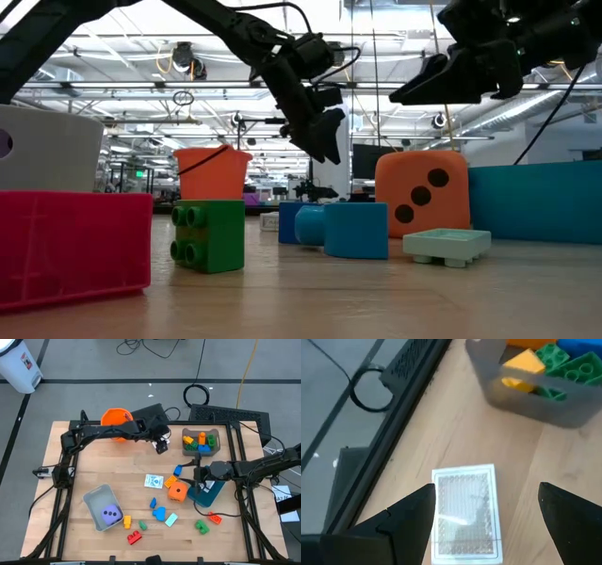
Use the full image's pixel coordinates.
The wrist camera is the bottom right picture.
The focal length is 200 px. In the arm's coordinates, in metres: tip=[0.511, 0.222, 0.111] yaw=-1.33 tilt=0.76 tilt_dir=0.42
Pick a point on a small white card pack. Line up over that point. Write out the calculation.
Small white card pack: pixel (466, 512)
Where the gripper would land: (493, 510)
Gap right in the picture ~ -0.026 m
Gap up in the picture ~ -0.001 m
Picture right, in the arm's axes = (cos(yaw), sin(yaw)) = (cos(-1.33), sin(-1.33)) = (0.238, -0.971)
Picture up, in the arm's axes = (-sin(yaw), cos(yaw)) = (0.971, 0.238)
Move = gap right * picture right + gap up * picture up = -0.026 * (0.238, -0.971) + (-0.001) * (0.971, 0.238) = (-0.007, 0.025) m
Goal = tip + move = (0.511, 0.222) + (-0.007, 0.025) = (0.504, 0.247) m
Distance to move = sqrt((-0.007)**2 + 0.025**2) = 0.026 m
Lined up to begin with (within 0.02 m)? 0.026 >= 0.02, so no
